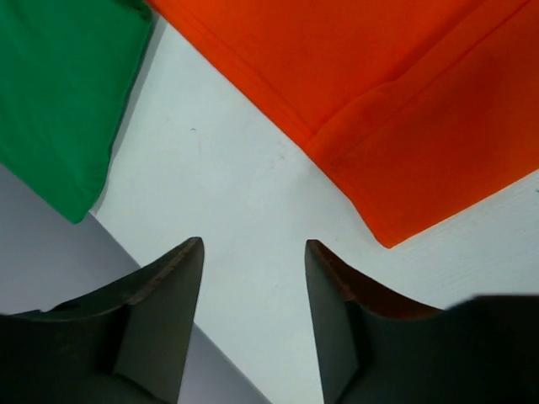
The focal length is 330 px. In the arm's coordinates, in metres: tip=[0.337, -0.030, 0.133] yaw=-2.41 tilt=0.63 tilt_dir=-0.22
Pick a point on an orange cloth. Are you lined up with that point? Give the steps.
Orange cloth: pixel (404, 102)
Going straight down, the gripper lands at: (321, 175)
Error right in the image: about 0.052 m
Error up in the image: about 0.057 m
Image right, in the arm's axes = (cos(yaw), sin(yaw)) = (cos(-2.41), sin(-2.41)) = (-0.744, -0.668)
Image up, in the arm's axes = (-sin(yaw), cos(yaw)) = (0.668, -0.744)
Move = error right * image right + error up * image up = 0.052 * (-0.744, -0.668) + 0.057 * (0.668, -0.744) = (-0.001, -0.077) m
Target = tip + move = (0.337, -0.030) + (-0.001, -0.077) = (0.336, -0.107) m
Distance to move = sqrt((-0.001)^2 + (-0.077)^2) = 0.077 m
Lined up (within 0.02 m)? 0.077 >= 0.02, so no
